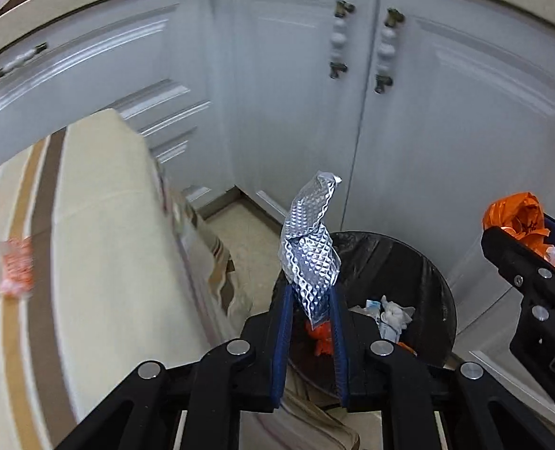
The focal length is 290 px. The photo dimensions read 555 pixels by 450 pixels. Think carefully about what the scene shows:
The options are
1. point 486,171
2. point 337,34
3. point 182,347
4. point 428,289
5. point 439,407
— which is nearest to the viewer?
point 439,407

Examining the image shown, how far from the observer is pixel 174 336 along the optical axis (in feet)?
0.46

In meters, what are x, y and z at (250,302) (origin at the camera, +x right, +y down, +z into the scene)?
(-0.078, 0.212, 0.787)

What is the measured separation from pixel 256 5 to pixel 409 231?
49.8cm

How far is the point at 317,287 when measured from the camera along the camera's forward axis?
12.1 cm

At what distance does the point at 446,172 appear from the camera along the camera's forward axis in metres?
0.35

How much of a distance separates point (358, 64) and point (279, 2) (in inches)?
7.41

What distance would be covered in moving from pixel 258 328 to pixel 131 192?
174 millimetres

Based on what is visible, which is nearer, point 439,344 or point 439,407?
point 439,407

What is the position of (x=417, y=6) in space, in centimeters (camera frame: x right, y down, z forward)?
(15.6, -26.0, 24.2)

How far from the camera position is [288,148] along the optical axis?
600mm

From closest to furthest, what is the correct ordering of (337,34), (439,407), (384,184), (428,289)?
(439,407)
(337,34)
(428,289)
(384,184)

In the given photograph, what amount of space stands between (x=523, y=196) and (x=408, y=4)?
0.937 feet

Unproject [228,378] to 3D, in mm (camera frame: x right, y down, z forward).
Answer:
(-13, 38, 66)

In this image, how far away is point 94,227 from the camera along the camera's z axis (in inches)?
7.31

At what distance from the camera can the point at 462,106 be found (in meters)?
0.28

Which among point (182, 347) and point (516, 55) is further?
point (516, 55)

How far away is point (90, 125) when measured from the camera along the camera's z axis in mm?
302

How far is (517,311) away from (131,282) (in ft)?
1.74

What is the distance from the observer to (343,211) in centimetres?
57.9

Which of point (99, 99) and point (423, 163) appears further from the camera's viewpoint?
point (99, 99)

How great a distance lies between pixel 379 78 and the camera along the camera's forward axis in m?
0.32

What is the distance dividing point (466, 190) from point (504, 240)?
0.916 feet
